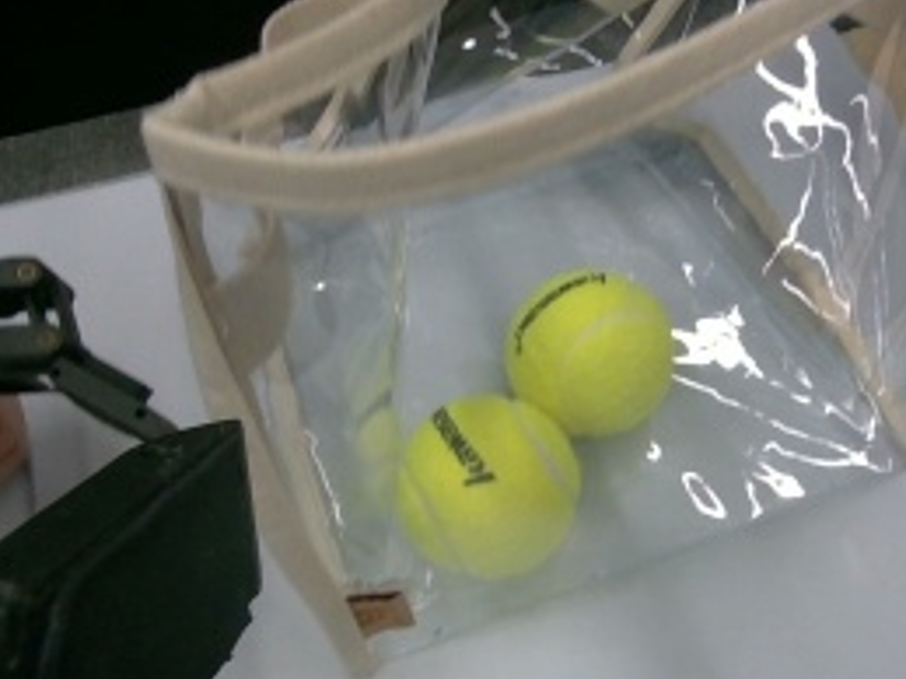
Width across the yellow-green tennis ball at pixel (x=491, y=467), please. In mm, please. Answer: 62 millimetres.
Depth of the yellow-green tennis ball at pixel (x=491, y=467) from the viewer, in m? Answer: 0.252 metres.
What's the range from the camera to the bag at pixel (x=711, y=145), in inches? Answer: 15.7 inches.
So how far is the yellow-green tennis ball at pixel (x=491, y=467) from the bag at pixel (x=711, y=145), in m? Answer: 0.239 metres.
